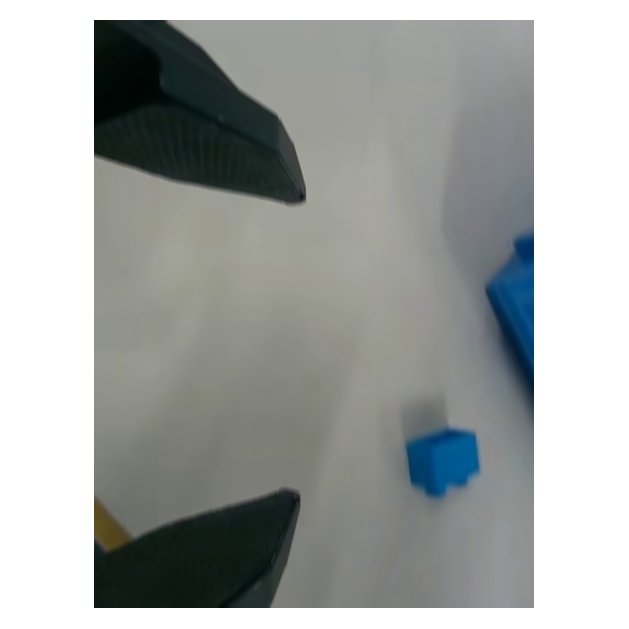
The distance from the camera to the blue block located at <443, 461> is 188 mm.
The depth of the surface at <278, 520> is 89 mm.
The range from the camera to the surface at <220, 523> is 87 mm.
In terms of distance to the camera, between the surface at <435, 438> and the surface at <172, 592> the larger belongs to the surface at <435, 438>.
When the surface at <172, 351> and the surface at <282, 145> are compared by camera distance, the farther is the surface at <172, 351>.
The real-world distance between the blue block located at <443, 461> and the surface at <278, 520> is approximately 120 mm.
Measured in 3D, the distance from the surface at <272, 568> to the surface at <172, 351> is 70 mm.
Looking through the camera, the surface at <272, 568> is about 74 mm away.
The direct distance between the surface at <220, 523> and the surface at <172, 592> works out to 21 mm.
